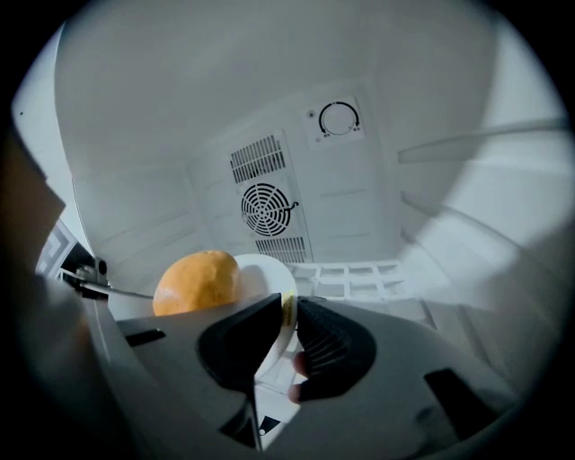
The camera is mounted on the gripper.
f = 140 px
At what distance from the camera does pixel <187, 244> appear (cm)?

23.1 centimeters

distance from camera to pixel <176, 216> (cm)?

21.5 centimeters

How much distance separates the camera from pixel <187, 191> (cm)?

23.4 centimeters

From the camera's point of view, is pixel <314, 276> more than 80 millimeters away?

yes

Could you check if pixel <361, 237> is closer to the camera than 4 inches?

no

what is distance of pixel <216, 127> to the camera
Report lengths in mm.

157 millimeters

